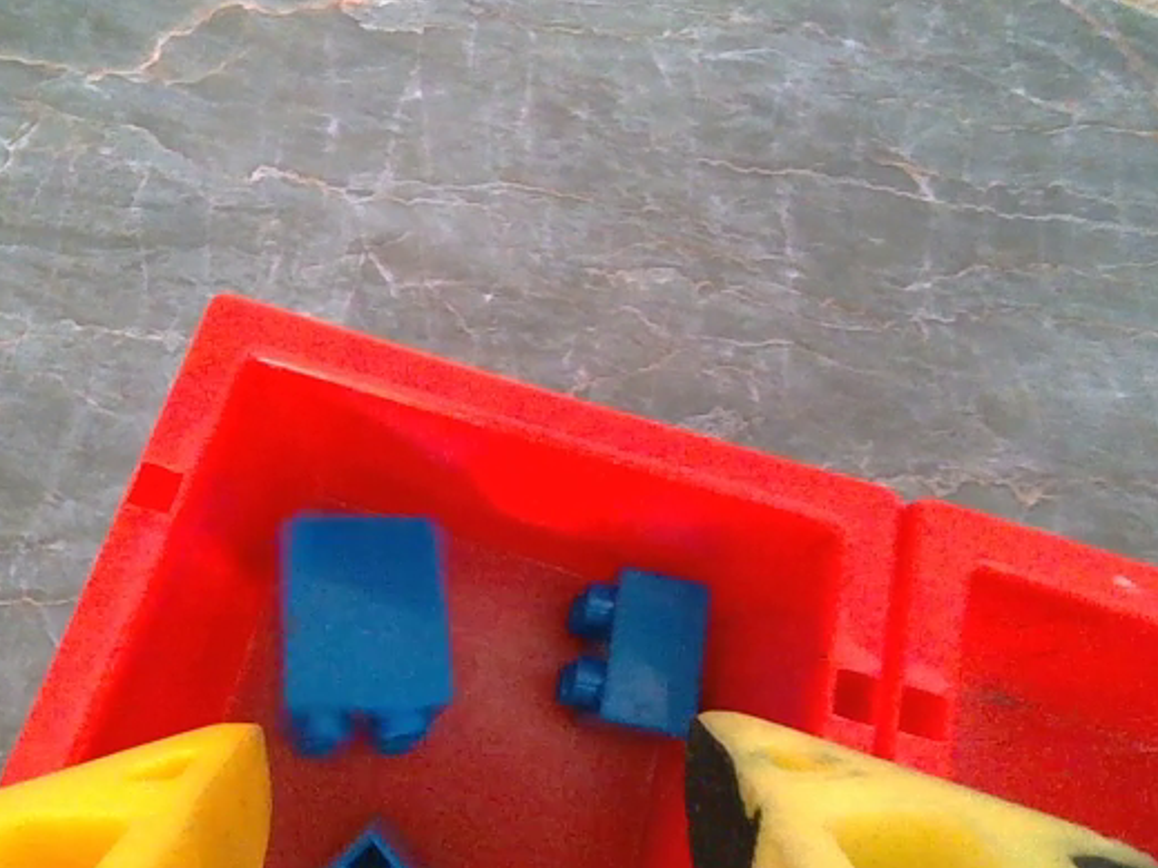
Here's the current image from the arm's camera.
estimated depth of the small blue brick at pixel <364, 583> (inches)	7
